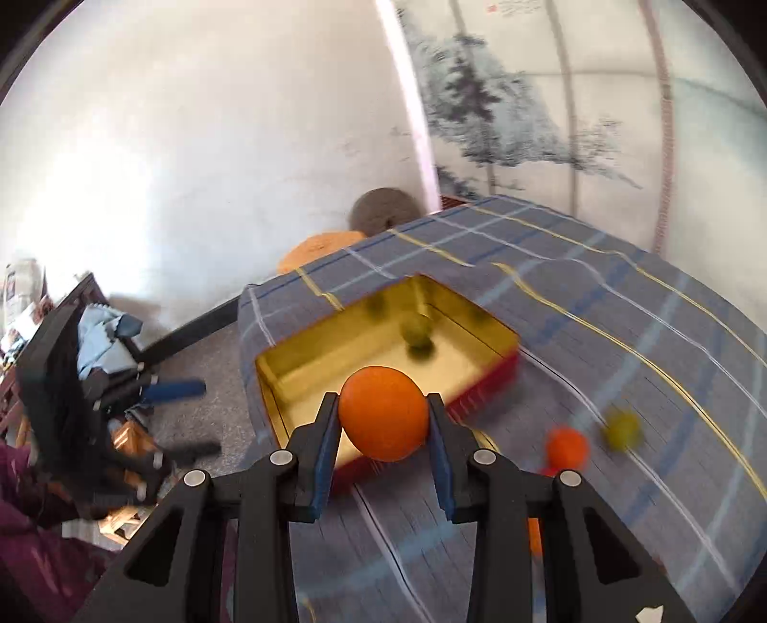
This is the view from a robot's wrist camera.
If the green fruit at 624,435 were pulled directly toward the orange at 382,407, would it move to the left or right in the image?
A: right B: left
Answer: B
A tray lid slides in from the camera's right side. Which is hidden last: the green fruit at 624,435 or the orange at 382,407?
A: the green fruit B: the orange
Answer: B
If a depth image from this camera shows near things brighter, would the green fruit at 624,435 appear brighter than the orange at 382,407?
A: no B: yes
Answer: A
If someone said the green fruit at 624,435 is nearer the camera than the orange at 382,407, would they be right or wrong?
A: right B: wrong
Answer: B
